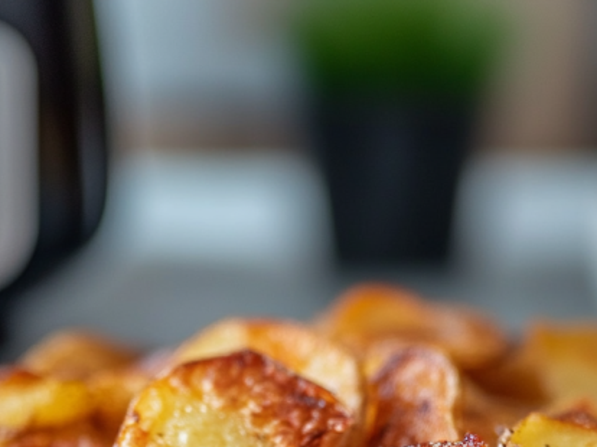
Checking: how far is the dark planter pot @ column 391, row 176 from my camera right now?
33.7 in
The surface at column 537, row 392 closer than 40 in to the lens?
yes
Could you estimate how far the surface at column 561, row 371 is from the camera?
21.7 in
